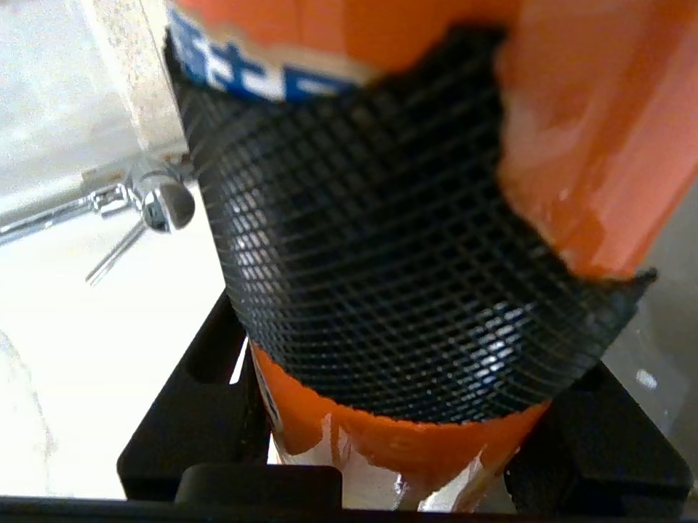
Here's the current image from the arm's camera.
the surface at x=17, y=82 distance to camera (mm): 394
the surface at x=146, y=111 camera range (mm): 447
the surface at x=132, y=373 depth estimate (mm): 573
the surface at x=77, y=190 distance from lens (mm): 406
the surface at x=45, y=489 z distance from camera (mm): 587
the surface at x=73, y=377 distance from viewpoint (mm): 538
viewer distance to the surface at x=91, y=75 (mm): 420
